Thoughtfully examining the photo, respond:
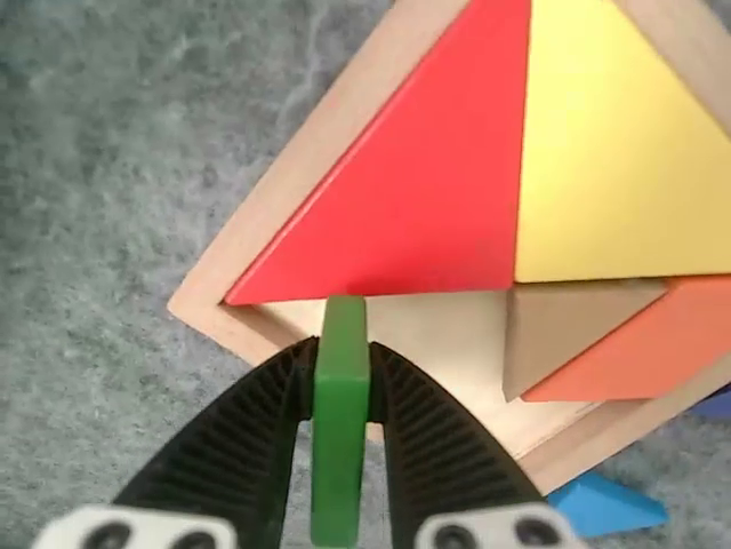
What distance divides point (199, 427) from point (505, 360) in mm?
84

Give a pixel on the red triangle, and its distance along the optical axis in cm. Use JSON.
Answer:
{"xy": [424, 193], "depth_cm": 11.7}

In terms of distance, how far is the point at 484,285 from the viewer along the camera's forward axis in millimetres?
126

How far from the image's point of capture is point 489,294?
13.4 centimetres

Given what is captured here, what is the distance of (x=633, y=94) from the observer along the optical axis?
10.4 cm

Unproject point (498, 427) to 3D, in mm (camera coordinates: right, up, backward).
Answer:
(41, -47, -156)

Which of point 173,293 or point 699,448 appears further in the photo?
point 699,448

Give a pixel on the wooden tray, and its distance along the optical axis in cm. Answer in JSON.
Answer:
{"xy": [320, 154], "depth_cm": 11.4}

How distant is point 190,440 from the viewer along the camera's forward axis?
9.0cm

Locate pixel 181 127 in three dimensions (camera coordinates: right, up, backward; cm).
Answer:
(-4.1, 3.3, -12.1)

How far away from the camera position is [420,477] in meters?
0.086

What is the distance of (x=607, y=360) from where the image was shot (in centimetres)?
13.4

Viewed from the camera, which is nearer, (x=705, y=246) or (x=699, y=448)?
(x=705, y=246)

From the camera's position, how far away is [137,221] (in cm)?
13.2

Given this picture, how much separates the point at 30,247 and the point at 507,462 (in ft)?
0.416

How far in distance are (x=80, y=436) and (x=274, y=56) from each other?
0.133 m

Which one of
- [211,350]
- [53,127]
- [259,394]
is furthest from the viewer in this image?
[211,350]

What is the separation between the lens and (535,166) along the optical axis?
112 mm

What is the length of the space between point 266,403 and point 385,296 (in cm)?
4.8
